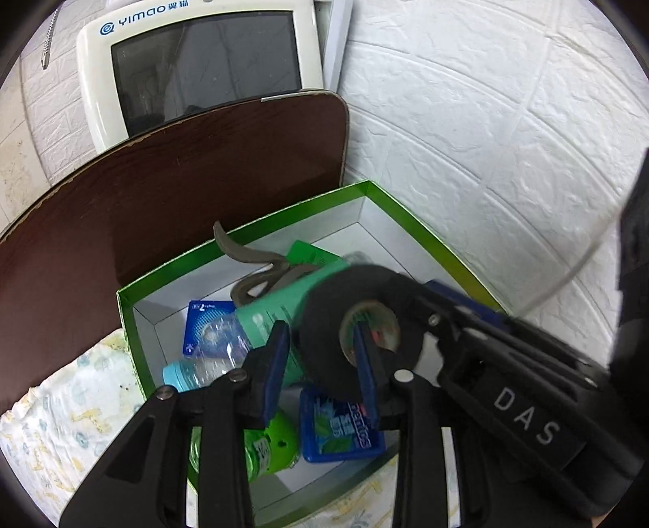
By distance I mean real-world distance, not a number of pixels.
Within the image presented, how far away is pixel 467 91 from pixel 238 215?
0.706 feet

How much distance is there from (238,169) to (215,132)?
38 mm

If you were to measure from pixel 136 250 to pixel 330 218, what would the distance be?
197 mm

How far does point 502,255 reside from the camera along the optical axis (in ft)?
0.59

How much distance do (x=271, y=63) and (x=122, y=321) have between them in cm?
24.2

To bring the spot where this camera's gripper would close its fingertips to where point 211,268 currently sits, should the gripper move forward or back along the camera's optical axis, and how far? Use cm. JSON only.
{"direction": "forward", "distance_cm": 7.6}

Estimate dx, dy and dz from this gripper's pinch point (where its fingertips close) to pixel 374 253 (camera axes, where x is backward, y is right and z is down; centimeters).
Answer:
(-15.8, 5.5, -5.1)

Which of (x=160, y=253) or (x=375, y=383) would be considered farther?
(x=160, y=253)

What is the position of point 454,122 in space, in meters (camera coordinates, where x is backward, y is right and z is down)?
(-0.156, 0.102, -0.116)

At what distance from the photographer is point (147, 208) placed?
0.450 feet

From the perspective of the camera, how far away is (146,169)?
4.72 inches

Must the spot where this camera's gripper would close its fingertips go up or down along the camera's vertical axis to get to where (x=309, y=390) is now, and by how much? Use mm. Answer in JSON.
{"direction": "down", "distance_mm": 43}

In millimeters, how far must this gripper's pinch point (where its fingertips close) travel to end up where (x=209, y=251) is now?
125

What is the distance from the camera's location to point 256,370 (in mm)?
82

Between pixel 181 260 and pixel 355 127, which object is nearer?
pixel 181 260

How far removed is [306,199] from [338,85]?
135mm

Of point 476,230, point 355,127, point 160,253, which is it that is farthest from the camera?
point 355,127

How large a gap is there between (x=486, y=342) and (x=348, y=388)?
0.07 metres

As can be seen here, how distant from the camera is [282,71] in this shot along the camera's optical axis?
0.17m

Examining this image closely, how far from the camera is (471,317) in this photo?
0.09 m

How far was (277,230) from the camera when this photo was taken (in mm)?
230

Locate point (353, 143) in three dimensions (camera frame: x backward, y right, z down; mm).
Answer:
(-252, 29, -137)

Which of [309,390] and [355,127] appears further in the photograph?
[355,127]

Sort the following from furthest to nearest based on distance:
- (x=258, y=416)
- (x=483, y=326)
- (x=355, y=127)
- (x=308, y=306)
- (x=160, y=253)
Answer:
(x=355, y=127) → (x=160, y=253) → (x=308, y=306) → (x=483, y=326) → (x=258, y=416)

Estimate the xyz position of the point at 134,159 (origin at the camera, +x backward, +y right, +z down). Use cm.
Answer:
(-10.9, -11.9, -6.7)

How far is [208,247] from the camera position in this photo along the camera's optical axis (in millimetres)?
188

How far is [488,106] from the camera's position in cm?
12.6
